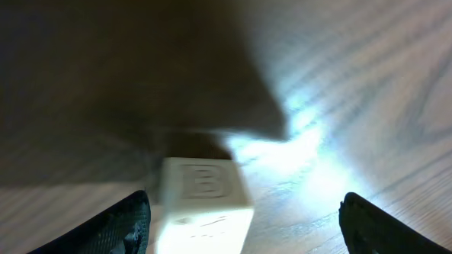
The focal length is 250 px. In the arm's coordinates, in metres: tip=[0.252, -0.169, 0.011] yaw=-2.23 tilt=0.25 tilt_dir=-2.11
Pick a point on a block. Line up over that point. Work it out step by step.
Block: pixel (207, 204)
Where the gripper would land: (243, 204)
Error right in the image: about -0.014 m
Error up in the image: about 0.008 m
Image right, in the arm's axes = (cos(yaw), sin(yaw)) = (cos(-2.23), sin(-2.23)) = (-0.612, -0.790)
Image up, in the arm's axes = (-sin(yaw), cos(yaw)) = (0.790, -0.612)
Move = error right * image right + error up * image up = -0.014 * (-0.612, -0.790) + 0.008 * (0.790, -0.612) = (0.015, 0.006) m
Target = tip + move = (0.252, -0.169) + (0.015, 0.006) = (0.267, -0.163) m
Distance to move = sqrt(0.015^2 + 0.006^2) = 0.016 m
Already lined up (within 0.02 m)? 0.016 < 0.02, so yes
